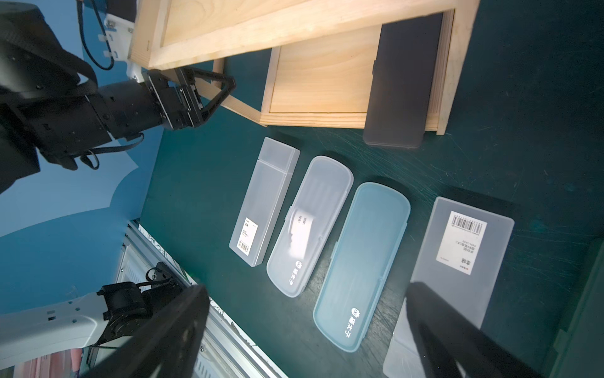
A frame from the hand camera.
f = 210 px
Q1. Find the depth of the frosted barcode case @ (x=277, y=158).
(A) 142.9 cm (B) 74.1 cm (C) 38.4 cm
A1. C

Q2. How long is the frosted barcode case @ (x=277, y=158) in reality?
(A) 21.4 cm (B) 2.7 cm (C) 5.3 cm (D) 10.7 cm
A2. A

